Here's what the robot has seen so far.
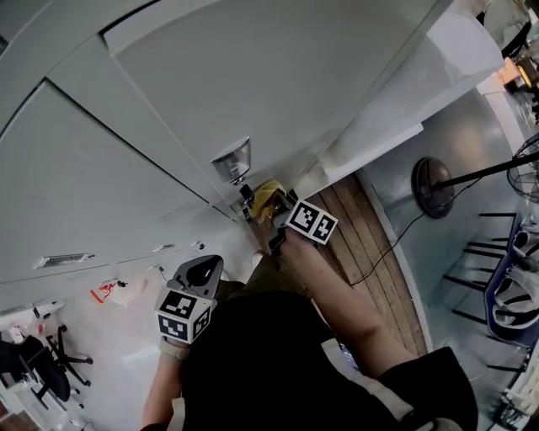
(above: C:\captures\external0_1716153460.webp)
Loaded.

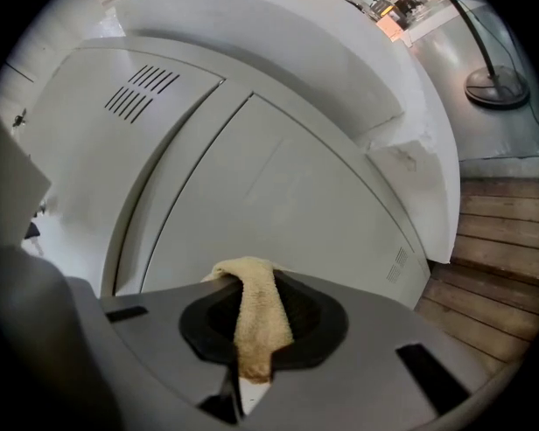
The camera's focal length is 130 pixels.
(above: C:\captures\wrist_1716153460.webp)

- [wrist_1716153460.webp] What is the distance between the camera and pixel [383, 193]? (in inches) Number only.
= 5.7
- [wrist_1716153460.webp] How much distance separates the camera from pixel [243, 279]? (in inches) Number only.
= 3.6
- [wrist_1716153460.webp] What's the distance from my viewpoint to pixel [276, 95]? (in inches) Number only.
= 3.8
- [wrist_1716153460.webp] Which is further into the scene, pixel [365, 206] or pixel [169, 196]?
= pixel [365, 206]
